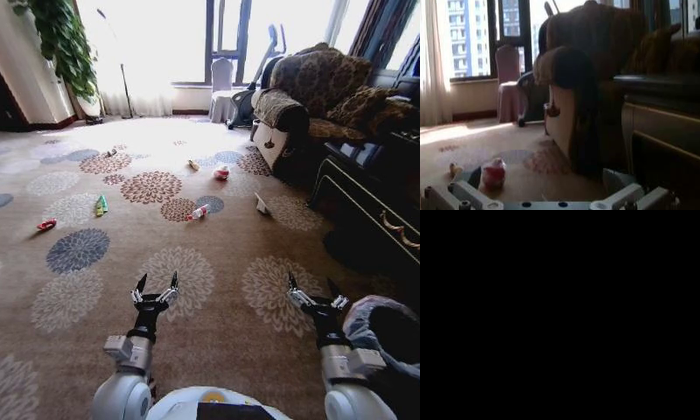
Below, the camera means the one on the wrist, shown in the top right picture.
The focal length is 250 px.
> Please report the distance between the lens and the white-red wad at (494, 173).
1.50 m
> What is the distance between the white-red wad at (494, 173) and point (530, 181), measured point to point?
0.25 m
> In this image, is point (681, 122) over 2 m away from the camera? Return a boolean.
False
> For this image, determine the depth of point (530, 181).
1.63 m
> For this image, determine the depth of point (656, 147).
1.10 m
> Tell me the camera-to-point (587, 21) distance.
2.26 m
